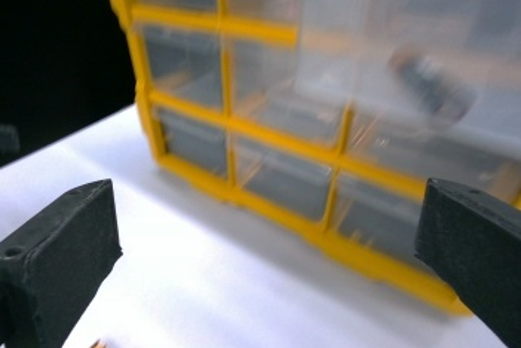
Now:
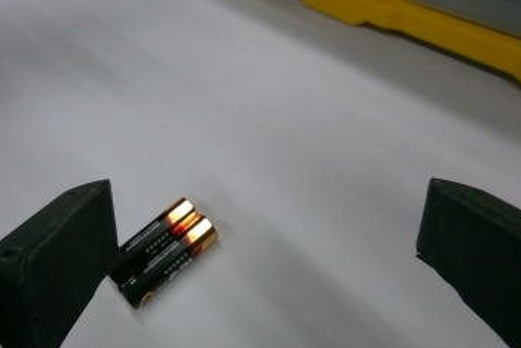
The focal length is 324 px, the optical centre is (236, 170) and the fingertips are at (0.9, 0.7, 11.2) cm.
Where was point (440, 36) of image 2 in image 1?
[264, 215]
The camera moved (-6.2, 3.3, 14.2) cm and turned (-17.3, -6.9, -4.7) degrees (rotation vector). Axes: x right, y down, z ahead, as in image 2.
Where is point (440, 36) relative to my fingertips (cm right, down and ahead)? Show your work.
Same point in image 1: (264, 215)
Lens distortion: small
Corrected for the turn = (264, 215) rotated by (17.3, 6.9, 4.7) degrees = (305, 120)
Disparity in x = 305 - 440 = -135 px
Pixels from centre = 305 - 236 = 69 px
Depth = (focal length * move right - pixels from centre * move ahead) / disparity = (324 * (-6.2) - 69 * 14.2) / (-135) = (-2008.8 - 979.8) / (-135) = -2988.6 / (-135) = 22.1 cm
Right of the camera ≈ 14.0 cm
Down from the camera ≈ -9.3 cm
From the fingertips = (right, down, depth) - fingertips = (14.0, -9.3, 22.1) - (0.9, 0.7, 11.2) = (13.1, -10.0, 10.9) cm
Would closing now pinch that exact spot? no
